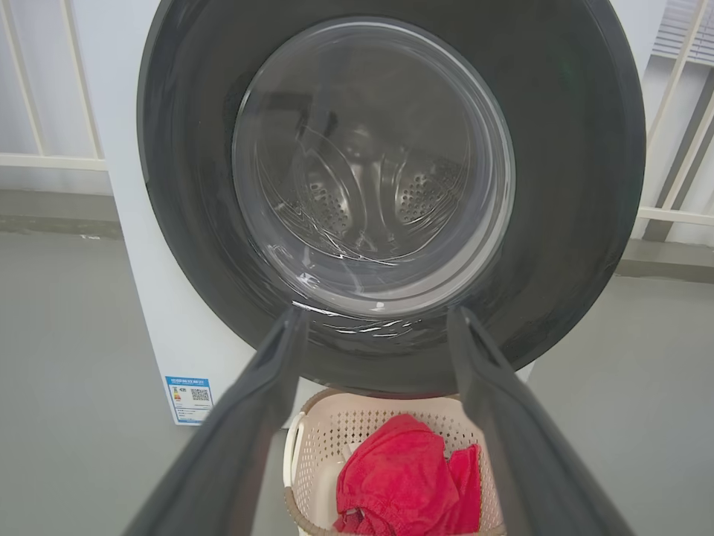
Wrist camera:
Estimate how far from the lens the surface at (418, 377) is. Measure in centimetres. 44.5 cm
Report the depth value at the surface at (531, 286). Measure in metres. 0.371 m
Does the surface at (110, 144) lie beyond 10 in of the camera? yes
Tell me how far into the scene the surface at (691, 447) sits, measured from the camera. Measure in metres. 0.681 m
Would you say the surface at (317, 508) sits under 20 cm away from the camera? no
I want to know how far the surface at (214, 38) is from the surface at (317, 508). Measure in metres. 0.617 m
